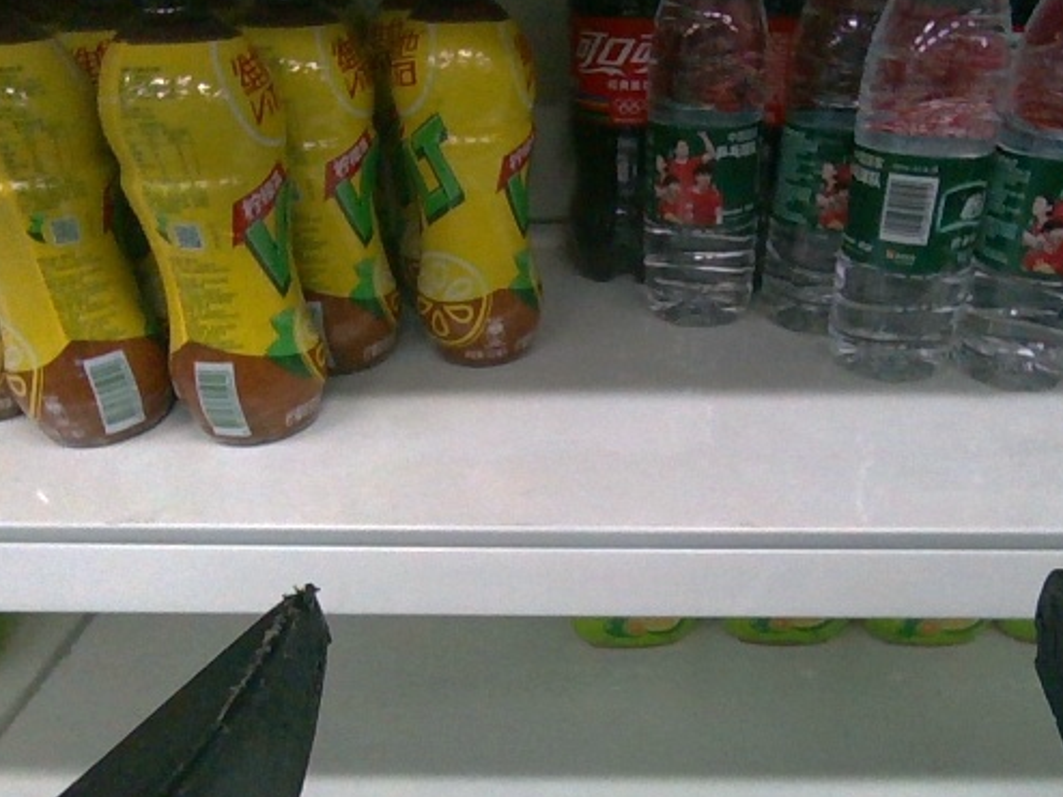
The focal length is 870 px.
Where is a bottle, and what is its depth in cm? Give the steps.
Position in the image: (934, 78)
Endpoints: (857, 122), (992, 147)
Size in the image = √((992 − 857)² + (147 − 122)²) = 137 px
Real size ≈ 6.2 cm
Distance = focal length × real size ÷ size in the image = 870 × 6.2 ÷ 137 = 39.4 cm
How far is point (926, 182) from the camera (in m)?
0.39
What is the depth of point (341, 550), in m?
0.34
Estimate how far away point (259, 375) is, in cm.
37.7
